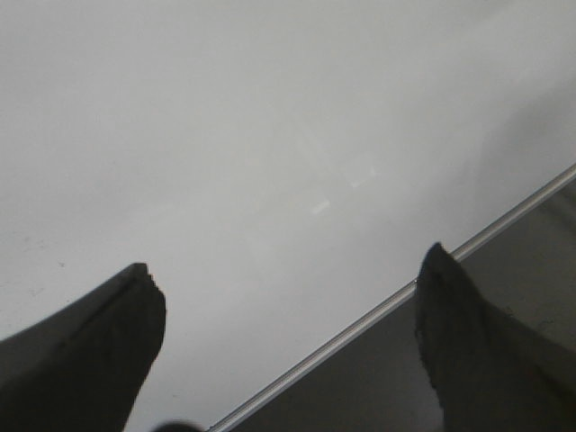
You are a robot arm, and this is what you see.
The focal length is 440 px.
> Estimate depth: pixel x=461, y=372. No need to be exact. Write numbers in words.
eighty-eight millimetres
> Pick the farther one: pixel x=133, y=363 or pixel x=404, y=29.
pixel x=404, y=29
> quick q: pixel x=396, y=94 under 600 millimetres from the cam?
yes
> Tell me if pixel x=368, y=382 is farther away than pixel x=56, y=375.
yes
